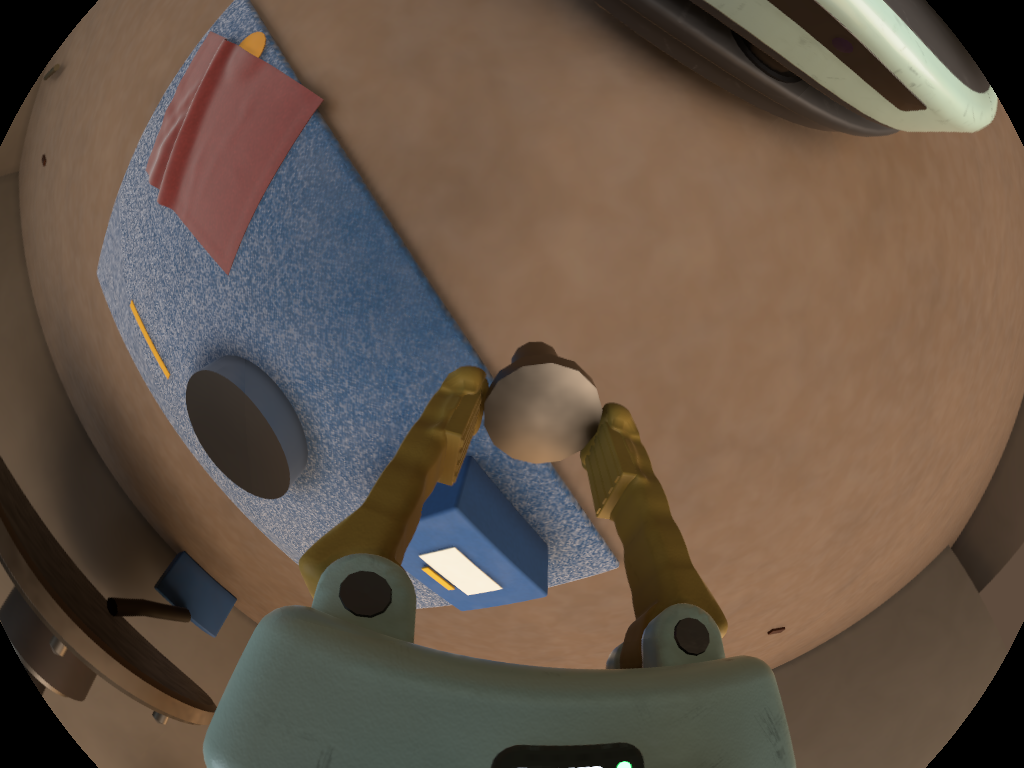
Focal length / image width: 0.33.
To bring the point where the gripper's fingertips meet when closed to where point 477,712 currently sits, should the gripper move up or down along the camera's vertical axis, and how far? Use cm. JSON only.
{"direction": "down", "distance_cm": 2.4}

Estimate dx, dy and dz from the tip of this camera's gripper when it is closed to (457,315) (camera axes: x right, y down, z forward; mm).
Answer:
(-59, -76, 165)

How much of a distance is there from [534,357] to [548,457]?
4.0 cm

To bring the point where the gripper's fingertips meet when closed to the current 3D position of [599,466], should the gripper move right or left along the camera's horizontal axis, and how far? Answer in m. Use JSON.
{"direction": "right", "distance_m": 0.022}

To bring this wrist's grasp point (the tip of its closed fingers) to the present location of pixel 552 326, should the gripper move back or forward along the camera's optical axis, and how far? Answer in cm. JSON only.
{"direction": "forward", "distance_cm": 16.3}

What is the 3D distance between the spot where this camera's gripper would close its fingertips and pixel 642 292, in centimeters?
19.9

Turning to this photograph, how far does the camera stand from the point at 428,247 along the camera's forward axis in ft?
0.90

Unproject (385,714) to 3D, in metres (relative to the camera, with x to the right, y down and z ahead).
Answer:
(-0.014, 0.037, 0.023)

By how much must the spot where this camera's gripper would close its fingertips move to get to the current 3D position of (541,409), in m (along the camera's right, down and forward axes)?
(0.000, -0.005, -0.017)

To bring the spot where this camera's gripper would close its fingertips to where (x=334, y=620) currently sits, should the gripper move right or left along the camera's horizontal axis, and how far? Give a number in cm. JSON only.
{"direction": "left", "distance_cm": 3.4}

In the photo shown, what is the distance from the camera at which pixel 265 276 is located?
27.8 cm

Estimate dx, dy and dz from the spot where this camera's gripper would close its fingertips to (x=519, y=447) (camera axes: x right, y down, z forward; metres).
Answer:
(-0.007, 0.010, -0.007)

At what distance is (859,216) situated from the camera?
19.9 centimetres

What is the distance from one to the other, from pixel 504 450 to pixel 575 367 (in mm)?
42

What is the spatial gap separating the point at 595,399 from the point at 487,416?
0.129 ft

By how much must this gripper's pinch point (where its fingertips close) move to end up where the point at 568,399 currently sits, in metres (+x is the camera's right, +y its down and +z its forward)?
(0.010, -0.008, -0.017)

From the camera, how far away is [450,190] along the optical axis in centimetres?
25.0

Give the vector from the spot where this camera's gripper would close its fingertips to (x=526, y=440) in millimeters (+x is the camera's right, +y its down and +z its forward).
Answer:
(-5, 7, -10)

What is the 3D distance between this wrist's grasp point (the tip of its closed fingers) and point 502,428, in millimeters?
18

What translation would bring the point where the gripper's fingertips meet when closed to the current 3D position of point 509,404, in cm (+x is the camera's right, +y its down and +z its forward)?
(-1.1, -0.7, -1.6)
